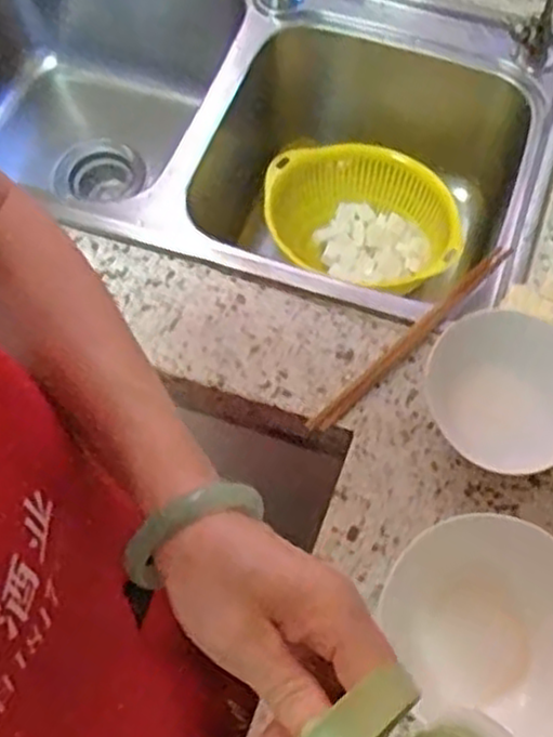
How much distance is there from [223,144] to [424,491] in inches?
20.01

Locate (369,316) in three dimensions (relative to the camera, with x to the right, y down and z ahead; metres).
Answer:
(0.082, -0.045, 0.684)

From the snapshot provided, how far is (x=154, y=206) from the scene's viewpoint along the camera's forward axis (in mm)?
778

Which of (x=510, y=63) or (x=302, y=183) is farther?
(x=302, y=183)

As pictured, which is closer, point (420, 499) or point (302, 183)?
point (420, 499)

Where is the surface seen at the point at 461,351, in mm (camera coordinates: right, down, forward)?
(147, -13, 613)

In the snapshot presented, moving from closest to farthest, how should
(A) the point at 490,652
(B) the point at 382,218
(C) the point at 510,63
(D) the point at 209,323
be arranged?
(A) the point at 490,652 < (D) the point at 209,323 < (C) the point at 510,63 < (B) the point at 382,218

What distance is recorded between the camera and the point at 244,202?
3.120ft

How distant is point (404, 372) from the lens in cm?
66.3

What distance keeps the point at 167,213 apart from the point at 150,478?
46.4 cm

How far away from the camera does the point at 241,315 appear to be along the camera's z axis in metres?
0.69

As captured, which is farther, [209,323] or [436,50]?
[436,50]

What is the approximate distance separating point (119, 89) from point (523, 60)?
538 mm

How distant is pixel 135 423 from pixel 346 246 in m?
0.60

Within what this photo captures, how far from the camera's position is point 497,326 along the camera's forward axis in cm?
61.3

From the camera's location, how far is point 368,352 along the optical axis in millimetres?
674

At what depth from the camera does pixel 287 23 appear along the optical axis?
86.5cm

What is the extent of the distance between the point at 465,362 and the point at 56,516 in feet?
1.17

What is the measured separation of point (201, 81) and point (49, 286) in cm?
73.0

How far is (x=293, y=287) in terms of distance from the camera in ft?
2.30

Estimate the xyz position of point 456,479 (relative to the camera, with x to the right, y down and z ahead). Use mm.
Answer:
(145, 90, 622)

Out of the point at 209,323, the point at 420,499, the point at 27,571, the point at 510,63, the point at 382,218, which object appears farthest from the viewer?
the point at 382,218

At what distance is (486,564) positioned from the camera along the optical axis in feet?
1.83
